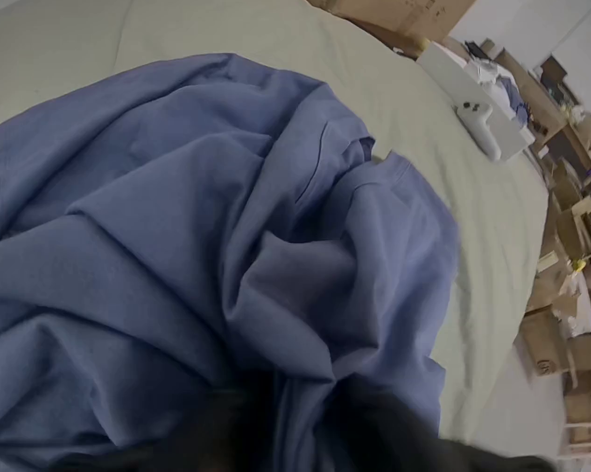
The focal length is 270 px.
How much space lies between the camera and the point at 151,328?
0.283 ft

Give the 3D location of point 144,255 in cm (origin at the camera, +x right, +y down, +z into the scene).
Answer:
(-6.0, 0.7, 9.4)

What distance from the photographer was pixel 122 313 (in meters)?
0.08

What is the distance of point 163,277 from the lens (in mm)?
95

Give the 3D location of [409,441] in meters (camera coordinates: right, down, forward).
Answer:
(0.029, 0.053, 0.050)

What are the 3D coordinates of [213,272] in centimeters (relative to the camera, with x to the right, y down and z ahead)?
(-3.4, 1.4, 10.5)

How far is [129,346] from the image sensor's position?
0.08 metres

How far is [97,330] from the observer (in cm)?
8.0

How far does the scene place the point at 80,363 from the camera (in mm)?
72

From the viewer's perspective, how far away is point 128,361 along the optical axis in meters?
0.08

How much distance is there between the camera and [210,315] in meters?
0.10

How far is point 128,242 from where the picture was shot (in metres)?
0.09
